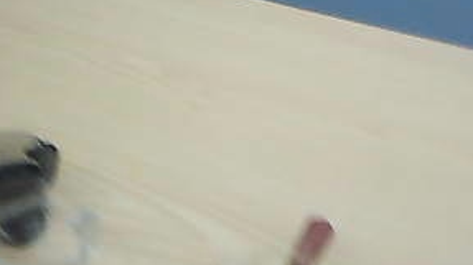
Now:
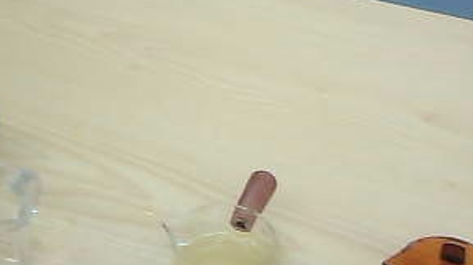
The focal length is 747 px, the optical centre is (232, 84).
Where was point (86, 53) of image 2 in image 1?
[144, 90]
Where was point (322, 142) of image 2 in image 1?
[377, 187]
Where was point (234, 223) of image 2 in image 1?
out of view
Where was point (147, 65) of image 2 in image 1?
[203, 103]
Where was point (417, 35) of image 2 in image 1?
out of view
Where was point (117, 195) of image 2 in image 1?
[172, 235]
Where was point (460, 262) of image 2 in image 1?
out of view
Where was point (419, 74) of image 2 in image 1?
out of view
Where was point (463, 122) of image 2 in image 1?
out of view
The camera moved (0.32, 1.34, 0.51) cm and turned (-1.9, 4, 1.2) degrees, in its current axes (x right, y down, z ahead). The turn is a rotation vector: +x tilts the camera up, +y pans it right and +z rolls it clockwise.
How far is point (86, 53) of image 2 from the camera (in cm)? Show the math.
In image 1: (144, 90)
Lens distortion: small
Without the rotation = (144, 90) rotated by (1.9, -4, -1.2) degrees = (90, 68)
Shift in y = 68 - 53 = 15 px
Pixels from centre = 68 - 84 = -16 px
Depth = (focal length * move down - pixels from centre * move ahead) / shift = (747 * 1.34 - (-16) * 0.51) / 15 = (1000.98 - (-8.16)) / 15 = 1009.14 / 15 = 67.3 cm
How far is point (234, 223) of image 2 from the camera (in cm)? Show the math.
In image 1: out of view, so can't triangulate
Estimated depth: about 45.3 cm
